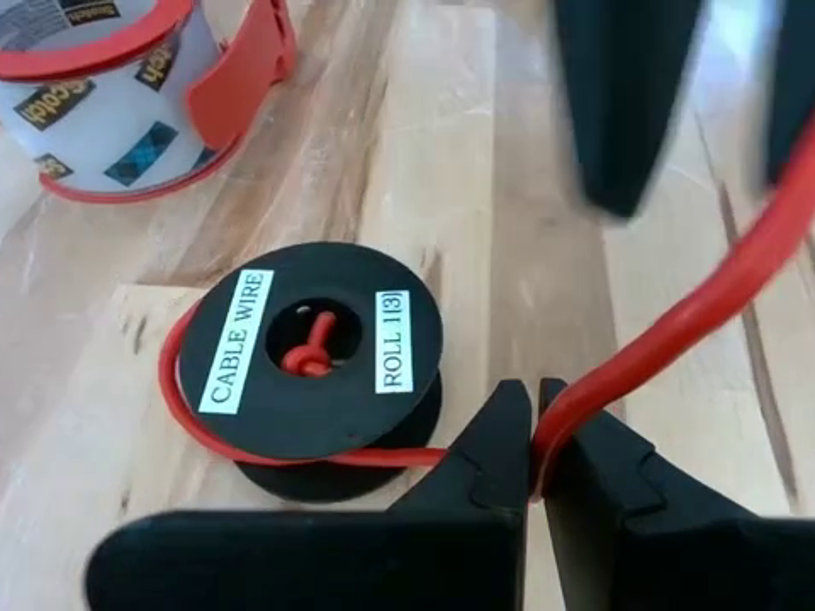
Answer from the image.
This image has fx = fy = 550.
1. What's the 3D distance the red-rimmed tape roll at <114, 87> to the small black spool at <287, 418>? Use cm.
13.7 centimetres
2. Does the small black spool stretch wider than 5 centimetres?
yep
3. The small black spool or the red-rimmed tape roll at <114, 87>, farther from camera?
the red-rimmed tape roll
